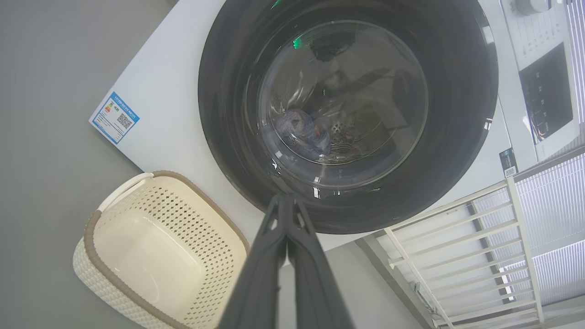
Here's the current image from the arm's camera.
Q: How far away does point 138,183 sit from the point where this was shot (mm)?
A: Its depth is about 382 mm.
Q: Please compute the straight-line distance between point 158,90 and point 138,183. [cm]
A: Best guess: 17.2 cm.
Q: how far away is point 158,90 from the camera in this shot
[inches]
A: It's about 16.0 in away.
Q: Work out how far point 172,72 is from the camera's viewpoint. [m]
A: Its depth is about 0.386 m.
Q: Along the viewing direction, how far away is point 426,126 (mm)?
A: Point 426,126 sits about 361 mm away.
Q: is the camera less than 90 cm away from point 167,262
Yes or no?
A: yes
